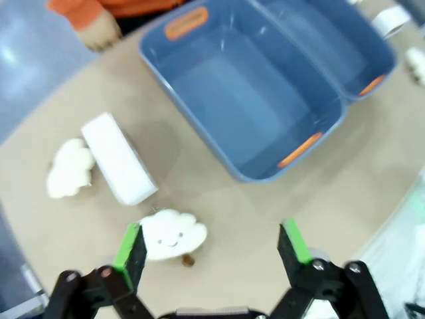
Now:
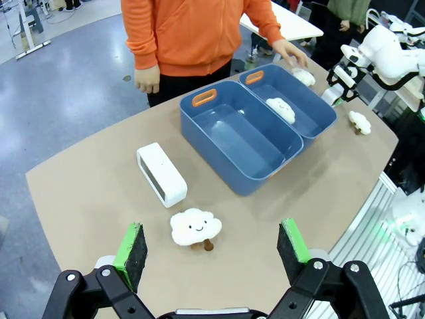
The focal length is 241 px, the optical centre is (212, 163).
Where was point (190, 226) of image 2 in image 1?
[160, 241]
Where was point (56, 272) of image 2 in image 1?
hidden
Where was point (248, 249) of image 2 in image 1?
[244, 260]
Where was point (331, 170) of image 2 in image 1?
[377, 138]
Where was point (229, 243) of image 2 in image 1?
[218, 252]
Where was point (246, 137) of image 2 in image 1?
[258, 83]
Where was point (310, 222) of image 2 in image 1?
[337, 221]
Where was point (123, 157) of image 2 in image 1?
[80, 127]
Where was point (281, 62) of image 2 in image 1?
out of view
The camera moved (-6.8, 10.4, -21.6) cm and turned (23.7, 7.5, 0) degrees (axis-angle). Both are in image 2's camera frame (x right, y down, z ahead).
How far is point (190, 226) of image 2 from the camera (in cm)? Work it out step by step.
Match in image 1: (160, 241)
Lens distortion: too large to triangulate
Depth ≈ 45.1 cm
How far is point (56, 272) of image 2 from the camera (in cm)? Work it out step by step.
Match in image 1: hidden, so can't triangulate
Depth ≈ 109.5 cm
